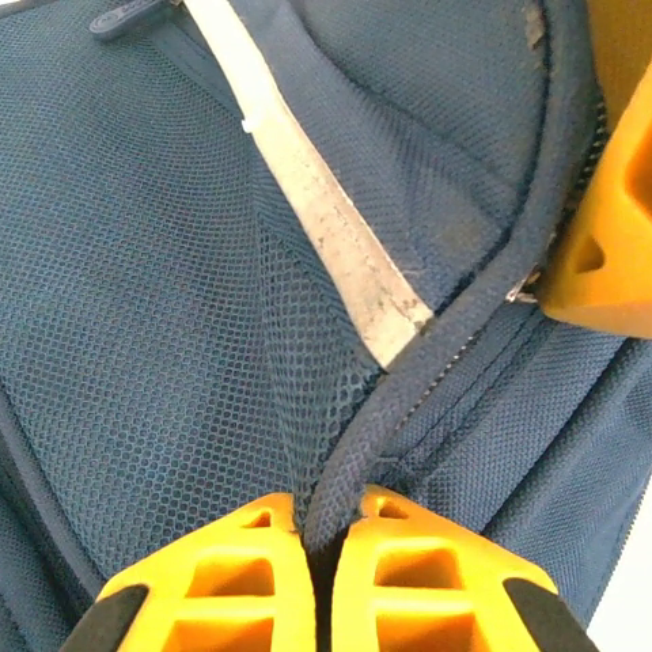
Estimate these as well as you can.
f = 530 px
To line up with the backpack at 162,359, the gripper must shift left.
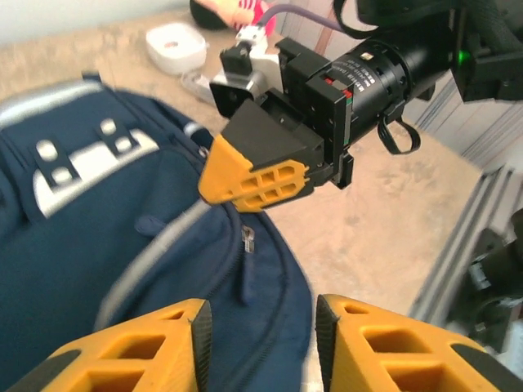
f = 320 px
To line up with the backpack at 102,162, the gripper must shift left.
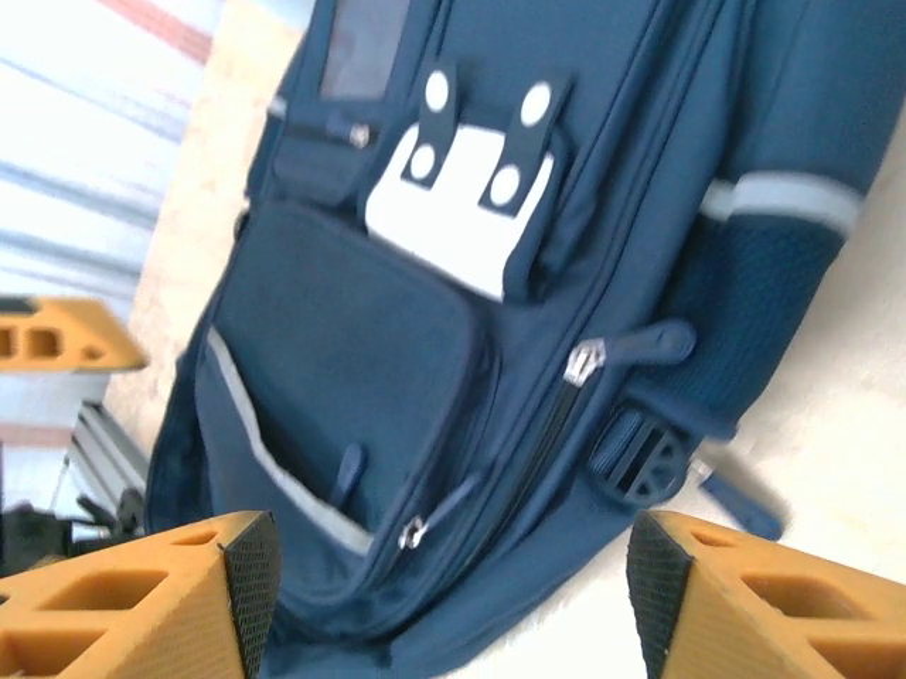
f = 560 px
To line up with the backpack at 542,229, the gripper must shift right.
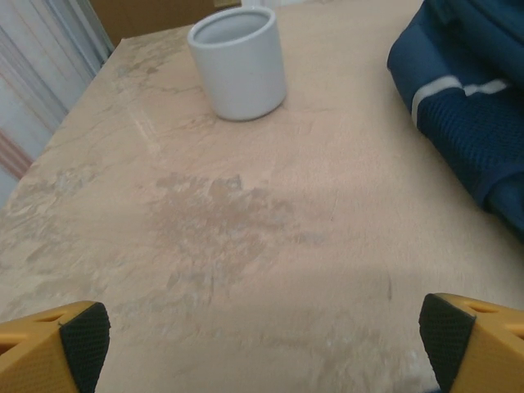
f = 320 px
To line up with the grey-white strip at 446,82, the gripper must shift right.
